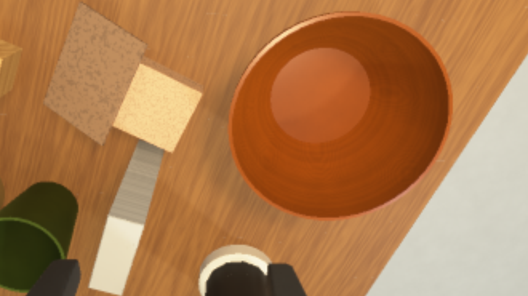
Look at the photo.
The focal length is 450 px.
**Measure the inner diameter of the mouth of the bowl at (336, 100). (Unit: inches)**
7

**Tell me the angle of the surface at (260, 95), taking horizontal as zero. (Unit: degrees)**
52

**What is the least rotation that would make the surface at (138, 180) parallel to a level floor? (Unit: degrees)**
90

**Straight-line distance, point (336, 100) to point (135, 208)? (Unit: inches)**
9

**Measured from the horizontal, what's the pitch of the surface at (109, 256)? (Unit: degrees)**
0

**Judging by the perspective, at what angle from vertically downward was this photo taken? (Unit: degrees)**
25

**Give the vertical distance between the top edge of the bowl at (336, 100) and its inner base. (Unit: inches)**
3

